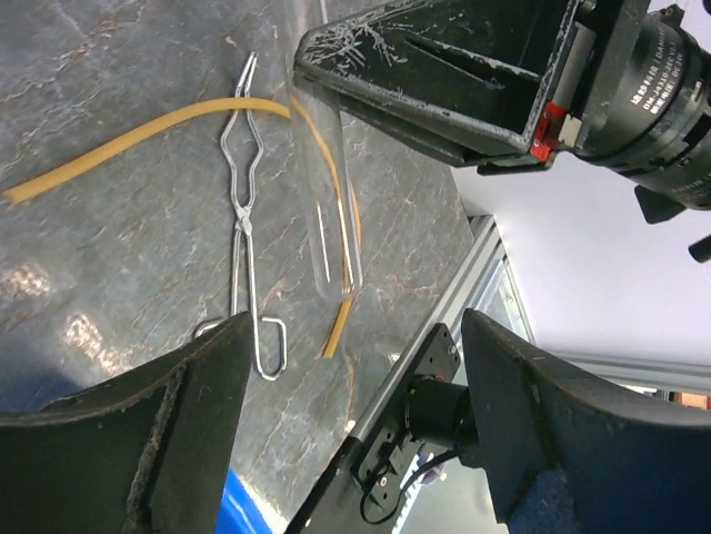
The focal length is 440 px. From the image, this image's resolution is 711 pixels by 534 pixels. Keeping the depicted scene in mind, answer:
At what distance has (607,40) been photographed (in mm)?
141

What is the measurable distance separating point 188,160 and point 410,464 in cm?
36.1

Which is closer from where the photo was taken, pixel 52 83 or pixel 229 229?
pixel 52 83

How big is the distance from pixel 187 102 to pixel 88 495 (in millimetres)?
274

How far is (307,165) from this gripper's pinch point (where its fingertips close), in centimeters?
6.4

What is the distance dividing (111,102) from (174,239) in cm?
8.6

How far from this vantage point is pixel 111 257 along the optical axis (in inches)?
9.71

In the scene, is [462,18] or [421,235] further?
[421,235]

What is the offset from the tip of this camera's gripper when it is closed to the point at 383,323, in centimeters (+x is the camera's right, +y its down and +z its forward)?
(2.4, 3.6, 28.8)

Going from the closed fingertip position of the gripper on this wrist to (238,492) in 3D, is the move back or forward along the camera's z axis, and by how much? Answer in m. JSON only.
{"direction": "forward", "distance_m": 0.061}

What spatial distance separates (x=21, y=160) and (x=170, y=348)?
129 millimetres

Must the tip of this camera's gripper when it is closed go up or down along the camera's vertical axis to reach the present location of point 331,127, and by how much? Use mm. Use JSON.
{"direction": "up", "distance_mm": 71}

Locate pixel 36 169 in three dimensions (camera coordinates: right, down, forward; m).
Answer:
(-0.167, -0.051, 0.221)

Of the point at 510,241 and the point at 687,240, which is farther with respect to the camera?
the point at 510,241

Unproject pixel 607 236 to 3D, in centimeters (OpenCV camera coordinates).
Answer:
(32.2, -4.2, 56.7)

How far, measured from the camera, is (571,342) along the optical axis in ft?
2.361

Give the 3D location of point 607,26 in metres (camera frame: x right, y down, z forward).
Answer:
(0.081, -0.080, 0.143)

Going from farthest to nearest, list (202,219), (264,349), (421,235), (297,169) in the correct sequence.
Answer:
(421,235) → (297,169) → (264,349) → (202,219)

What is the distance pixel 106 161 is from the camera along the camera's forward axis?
246 mm

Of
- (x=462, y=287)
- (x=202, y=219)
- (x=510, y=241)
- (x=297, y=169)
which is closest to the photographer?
(x=202, y=219)

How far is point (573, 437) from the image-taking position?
0.072 meters

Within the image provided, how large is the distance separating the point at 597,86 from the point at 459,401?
1.077 ft

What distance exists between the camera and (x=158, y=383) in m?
0.086

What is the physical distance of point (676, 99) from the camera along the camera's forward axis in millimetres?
163

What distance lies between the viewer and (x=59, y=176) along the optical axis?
225 mm

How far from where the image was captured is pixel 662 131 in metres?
0.169

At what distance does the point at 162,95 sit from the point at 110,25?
0.144ft
